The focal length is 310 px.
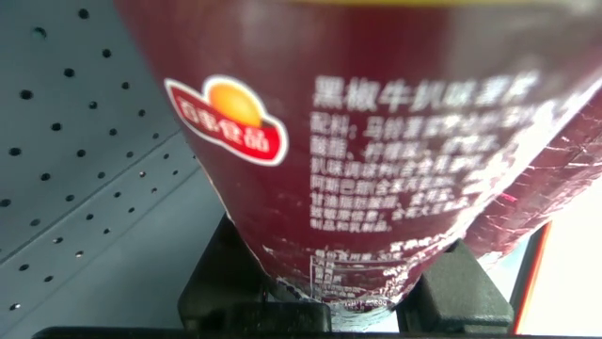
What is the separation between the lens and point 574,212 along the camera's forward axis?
25.9 centimetres
